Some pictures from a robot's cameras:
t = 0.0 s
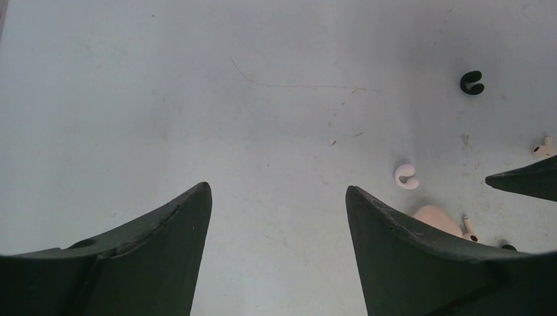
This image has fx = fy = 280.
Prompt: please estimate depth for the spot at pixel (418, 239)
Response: 3.1 inches.

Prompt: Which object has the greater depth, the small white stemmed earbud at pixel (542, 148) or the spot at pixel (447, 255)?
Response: The small white stemmed earbud at pixel (542, 148).

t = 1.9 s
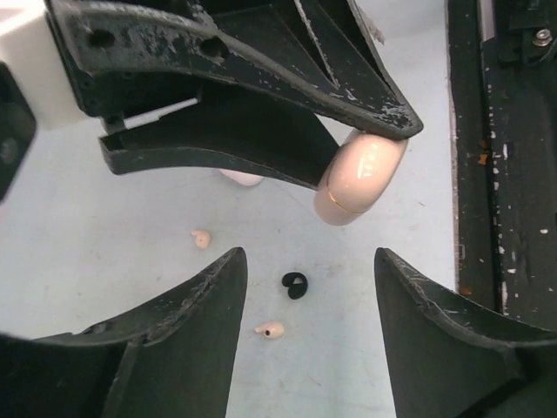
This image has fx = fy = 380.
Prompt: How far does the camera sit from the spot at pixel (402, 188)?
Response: 13.0 inches.

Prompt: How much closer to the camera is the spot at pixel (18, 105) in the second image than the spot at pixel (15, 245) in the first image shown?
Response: 4.7 inches.

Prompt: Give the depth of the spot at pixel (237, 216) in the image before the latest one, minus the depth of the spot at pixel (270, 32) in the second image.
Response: 5.6 inches.

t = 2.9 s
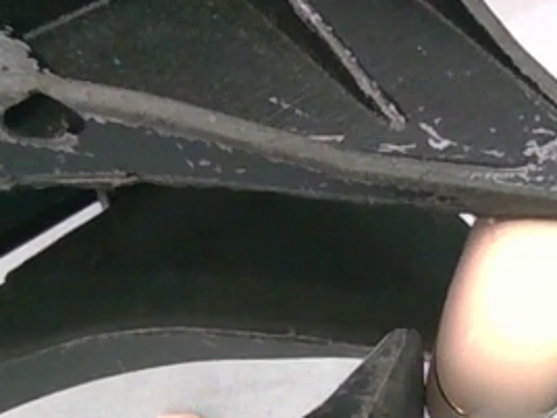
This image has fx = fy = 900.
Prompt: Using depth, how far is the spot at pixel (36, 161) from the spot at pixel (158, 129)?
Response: 0.7 inches.

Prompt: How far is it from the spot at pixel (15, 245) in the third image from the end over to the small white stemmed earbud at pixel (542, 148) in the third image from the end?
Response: 22.3 inches.

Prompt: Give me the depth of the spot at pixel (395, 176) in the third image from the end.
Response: 11.8 inches.

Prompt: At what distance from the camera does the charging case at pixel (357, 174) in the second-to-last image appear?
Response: 5.4 inches.

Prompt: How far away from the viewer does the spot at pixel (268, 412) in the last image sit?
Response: 15.8 inches.

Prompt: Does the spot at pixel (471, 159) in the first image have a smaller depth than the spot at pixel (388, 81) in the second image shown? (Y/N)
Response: N.

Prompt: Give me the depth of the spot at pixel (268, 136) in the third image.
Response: 5.0 inches.

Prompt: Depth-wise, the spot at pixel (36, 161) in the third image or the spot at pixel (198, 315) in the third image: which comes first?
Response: The spot at pixel (36, 161) in the third image.

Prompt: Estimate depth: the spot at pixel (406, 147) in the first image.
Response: 12.2 inches.

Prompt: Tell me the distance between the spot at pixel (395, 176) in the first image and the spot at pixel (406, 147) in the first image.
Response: 1.4 inches.

